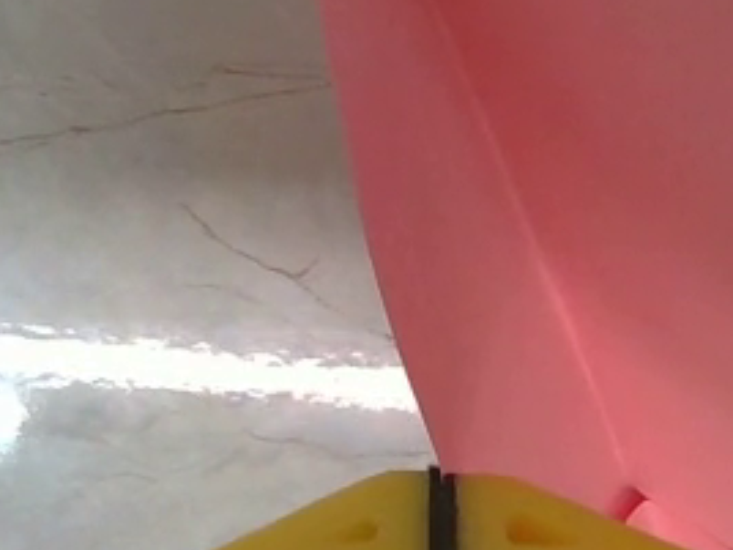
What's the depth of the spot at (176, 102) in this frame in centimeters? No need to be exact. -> 12
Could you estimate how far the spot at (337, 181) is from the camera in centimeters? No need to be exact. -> 13
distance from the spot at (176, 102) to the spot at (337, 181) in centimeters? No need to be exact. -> 2
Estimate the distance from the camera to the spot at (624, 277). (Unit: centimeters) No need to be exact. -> 14
